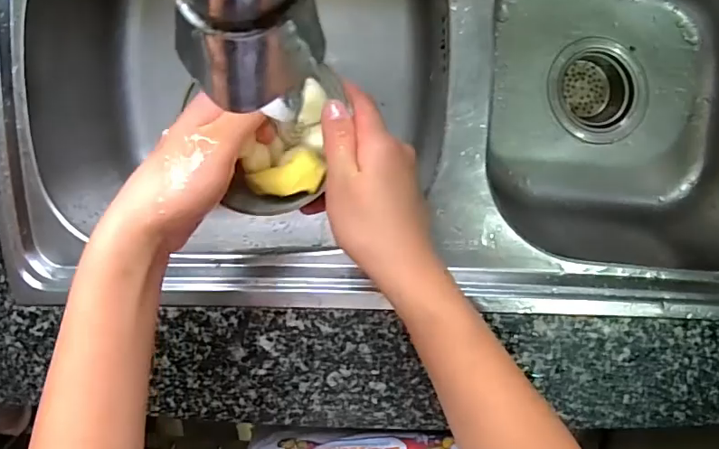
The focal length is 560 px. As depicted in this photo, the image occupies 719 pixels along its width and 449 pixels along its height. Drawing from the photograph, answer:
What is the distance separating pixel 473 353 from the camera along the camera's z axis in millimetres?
311

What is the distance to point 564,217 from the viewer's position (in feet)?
1.615

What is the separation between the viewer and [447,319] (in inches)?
12.29

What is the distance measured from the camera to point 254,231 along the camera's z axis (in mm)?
454

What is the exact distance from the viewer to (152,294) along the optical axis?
0.970ft

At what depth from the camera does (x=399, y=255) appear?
319 millimetres

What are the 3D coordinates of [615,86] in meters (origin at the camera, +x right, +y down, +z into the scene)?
(0.271, -0.161, 0.548)

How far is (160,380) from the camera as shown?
430 millimetres

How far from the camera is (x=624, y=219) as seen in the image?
49.0 centimetres

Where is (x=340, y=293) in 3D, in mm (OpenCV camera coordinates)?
(-14, 50, 404)

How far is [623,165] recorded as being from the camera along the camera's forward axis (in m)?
0.529

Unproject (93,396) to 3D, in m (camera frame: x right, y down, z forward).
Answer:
(-0.141, 0.085, 0.260)
